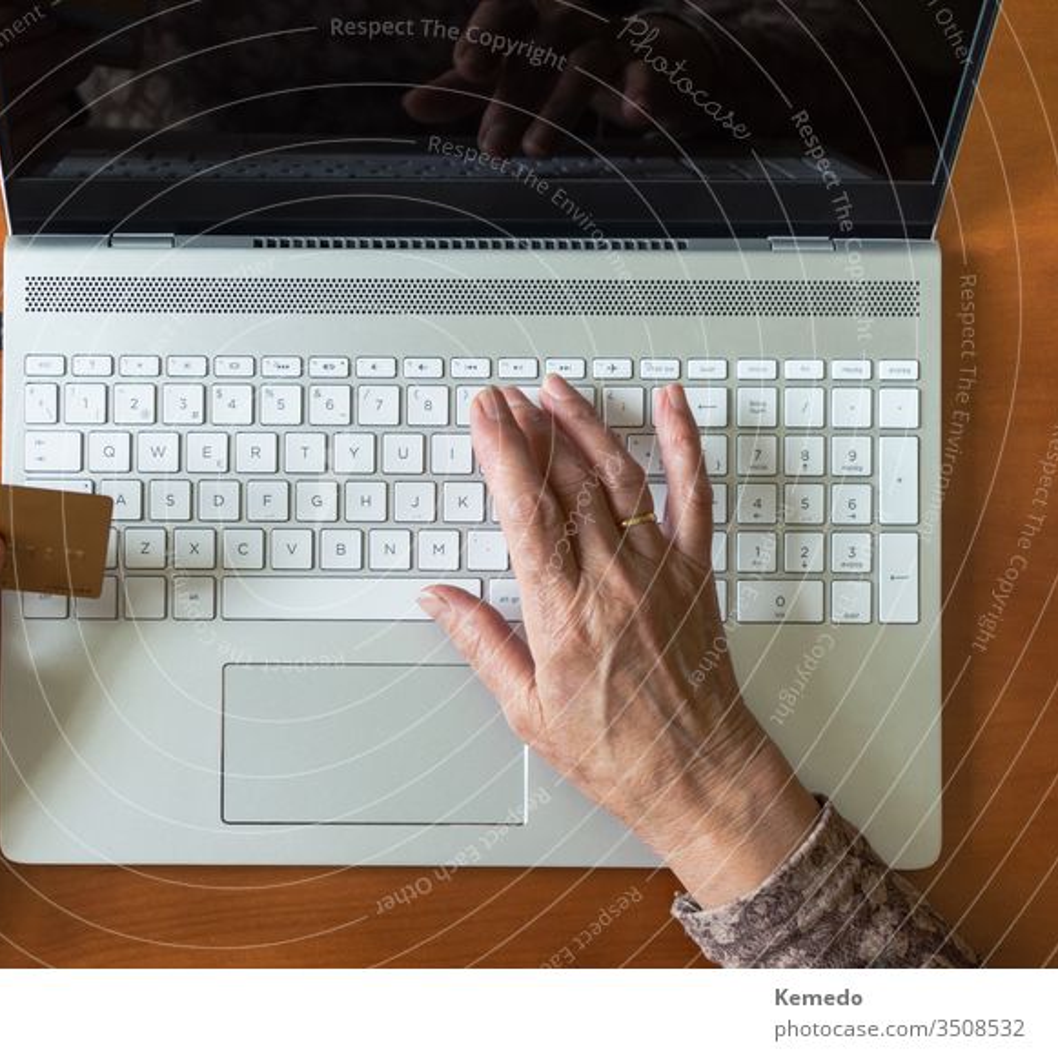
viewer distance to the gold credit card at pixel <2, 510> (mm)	579
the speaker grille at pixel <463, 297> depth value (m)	0.601
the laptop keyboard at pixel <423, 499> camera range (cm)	59.5
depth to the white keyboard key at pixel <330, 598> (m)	0.594
